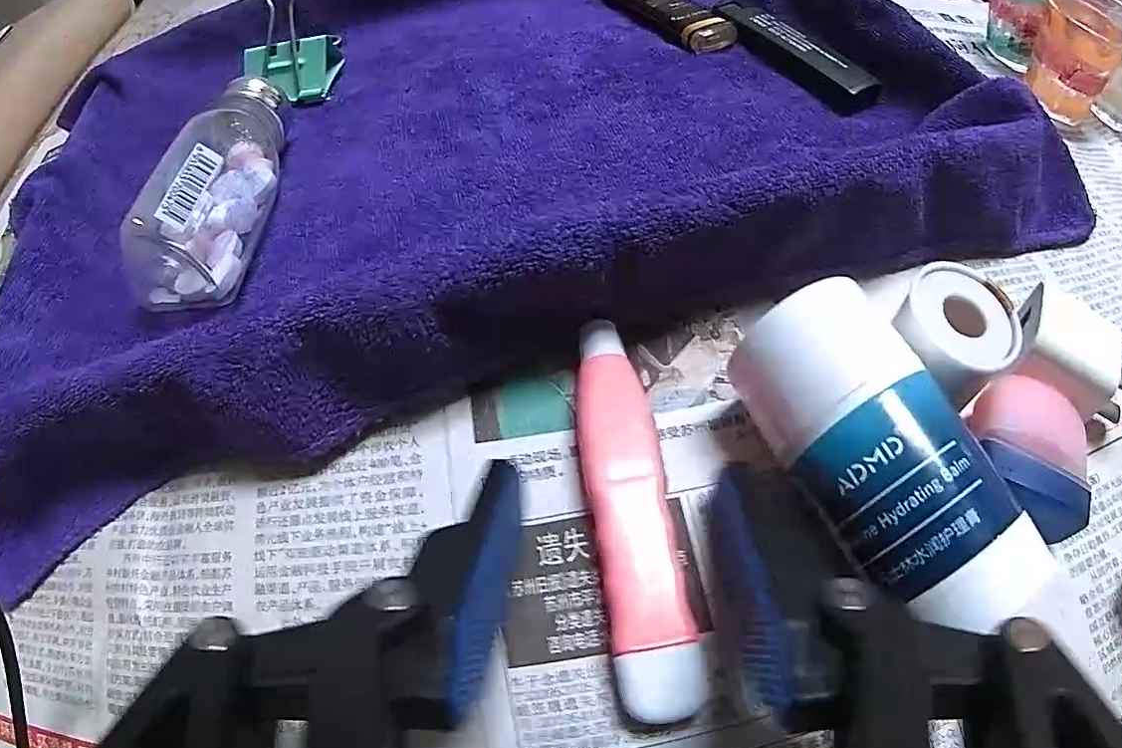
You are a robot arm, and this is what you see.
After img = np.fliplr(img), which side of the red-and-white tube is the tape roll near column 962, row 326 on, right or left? left
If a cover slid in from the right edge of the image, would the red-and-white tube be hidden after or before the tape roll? after
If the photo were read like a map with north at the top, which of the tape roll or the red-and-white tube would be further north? the tape roll
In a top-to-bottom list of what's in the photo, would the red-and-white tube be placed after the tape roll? yes
